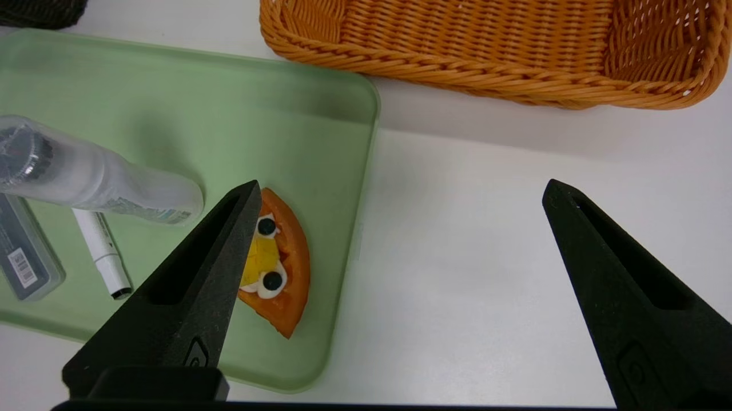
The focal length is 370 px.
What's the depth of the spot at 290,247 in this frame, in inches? Roughly 10.8 inches.
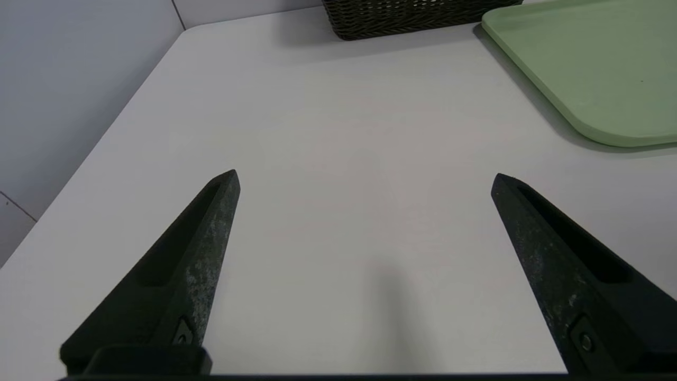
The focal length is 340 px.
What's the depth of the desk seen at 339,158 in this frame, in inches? Roughly 10.8 inches.
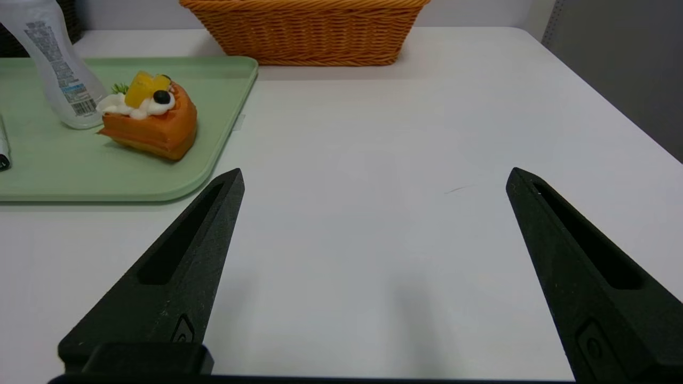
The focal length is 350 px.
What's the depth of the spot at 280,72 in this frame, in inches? Roughly 17.4 inches.
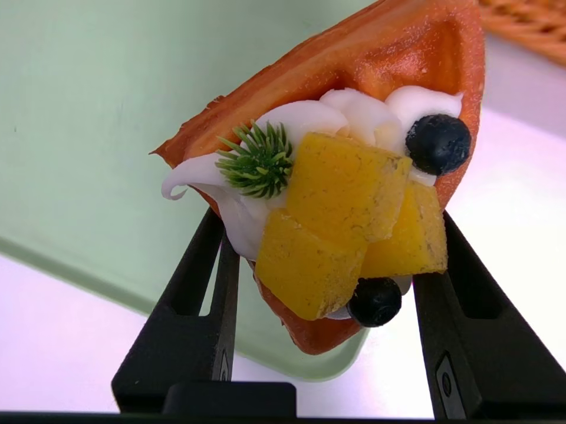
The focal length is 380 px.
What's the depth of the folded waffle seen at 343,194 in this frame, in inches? Roughly 3.0 inches.
